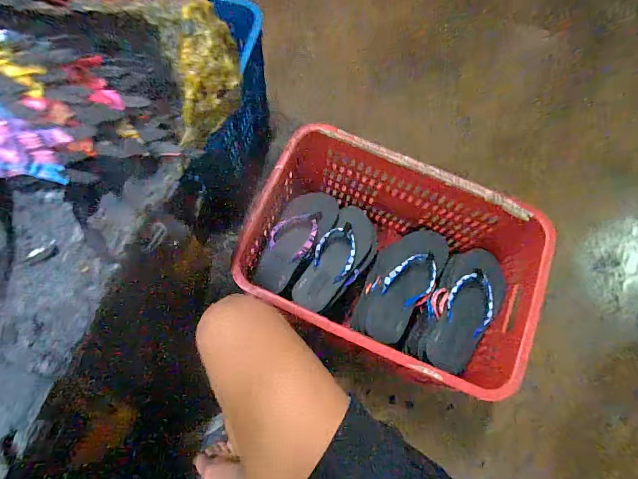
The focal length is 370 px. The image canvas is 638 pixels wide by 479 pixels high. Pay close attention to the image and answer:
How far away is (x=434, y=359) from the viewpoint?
2.405ft

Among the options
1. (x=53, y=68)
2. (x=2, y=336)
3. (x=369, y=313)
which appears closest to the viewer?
(x=53, y=68)

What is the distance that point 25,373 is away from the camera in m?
0.304

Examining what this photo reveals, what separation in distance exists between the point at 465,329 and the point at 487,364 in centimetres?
7.3

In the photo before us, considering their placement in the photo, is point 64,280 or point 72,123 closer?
point 72,123

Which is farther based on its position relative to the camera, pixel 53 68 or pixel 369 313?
pixel 369 313

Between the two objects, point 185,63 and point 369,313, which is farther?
point 369,313

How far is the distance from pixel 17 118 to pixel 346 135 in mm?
551

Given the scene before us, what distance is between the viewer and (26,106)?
27.1 centimetres

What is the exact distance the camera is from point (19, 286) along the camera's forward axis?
31.7 cm

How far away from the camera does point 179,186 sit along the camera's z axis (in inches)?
15.08

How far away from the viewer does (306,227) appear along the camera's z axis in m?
0.751

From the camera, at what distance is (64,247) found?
333 mm

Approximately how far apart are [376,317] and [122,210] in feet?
1.765

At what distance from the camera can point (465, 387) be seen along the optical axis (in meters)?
0.605

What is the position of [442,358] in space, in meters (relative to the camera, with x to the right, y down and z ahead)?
(0.236, 0.227, 0.727)

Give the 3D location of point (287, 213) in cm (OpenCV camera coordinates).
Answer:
(-6.6, -5.3, 76.5)

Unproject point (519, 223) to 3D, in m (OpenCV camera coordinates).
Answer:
(0.382, -0.030, 0.735)

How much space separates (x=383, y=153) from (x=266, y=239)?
290mm

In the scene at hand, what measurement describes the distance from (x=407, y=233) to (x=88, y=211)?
0.657 metres

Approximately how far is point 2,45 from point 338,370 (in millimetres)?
572

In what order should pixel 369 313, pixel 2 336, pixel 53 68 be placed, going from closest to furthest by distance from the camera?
1. pixel 53 68
2. pixel 2 336
3. pixel 369 313

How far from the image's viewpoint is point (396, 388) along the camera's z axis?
603mm
